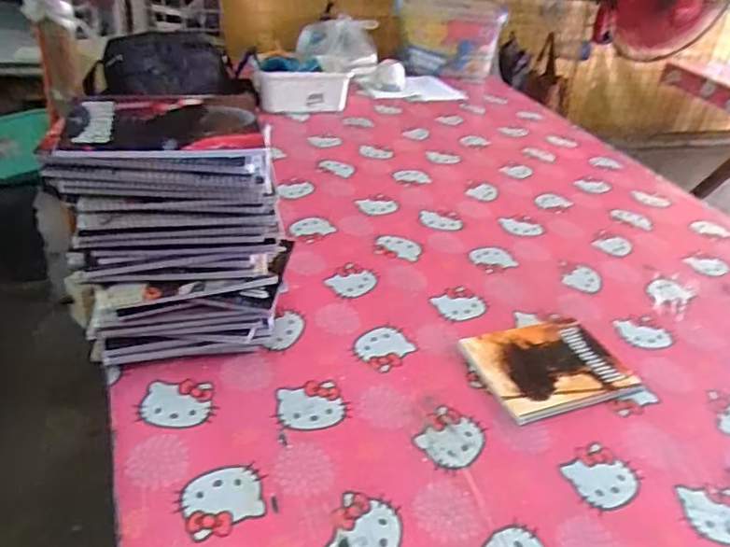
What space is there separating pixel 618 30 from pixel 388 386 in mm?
2008

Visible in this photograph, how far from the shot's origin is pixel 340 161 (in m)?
1.28

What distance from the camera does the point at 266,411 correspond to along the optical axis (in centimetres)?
69.1

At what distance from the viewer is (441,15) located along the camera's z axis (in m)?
1.93

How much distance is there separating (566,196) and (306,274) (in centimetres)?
64.0

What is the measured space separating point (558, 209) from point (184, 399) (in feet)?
2.75

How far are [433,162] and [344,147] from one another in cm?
20.3

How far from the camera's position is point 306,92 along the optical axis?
1483 millimetres

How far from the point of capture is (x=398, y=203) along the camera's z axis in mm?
1142

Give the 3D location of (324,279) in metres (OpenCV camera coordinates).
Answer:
(-0.063, 0.009, 0.919)

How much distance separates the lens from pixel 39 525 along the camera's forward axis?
1.45 m

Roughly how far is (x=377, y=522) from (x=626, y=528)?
257 millimetres

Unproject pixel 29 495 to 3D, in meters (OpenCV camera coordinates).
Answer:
(-0.849, 0.561, 1.510)

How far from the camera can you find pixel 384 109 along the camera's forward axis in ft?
5.32

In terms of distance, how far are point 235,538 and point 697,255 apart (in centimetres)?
95.7

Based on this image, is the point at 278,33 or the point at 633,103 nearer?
the point at 278,33

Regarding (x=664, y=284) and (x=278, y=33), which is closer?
(x=664, y=284)

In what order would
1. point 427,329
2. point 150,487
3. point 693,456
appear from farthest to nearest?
point 427,329 → point 693,456 → point 150,487

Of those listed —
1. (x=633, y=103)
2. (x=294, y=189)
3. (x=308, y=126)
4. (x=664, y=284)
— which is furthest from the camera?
(x=633, y=103)

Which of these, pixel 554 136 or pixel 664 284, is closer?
pixel 664 284

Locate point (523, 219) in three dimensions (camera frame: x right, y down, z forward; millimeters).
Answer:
(306, -104, 1156)

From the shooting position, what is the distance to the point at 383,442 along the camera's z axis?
66.9 centimetres

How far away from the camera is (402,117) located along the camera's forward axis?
1.58 metres
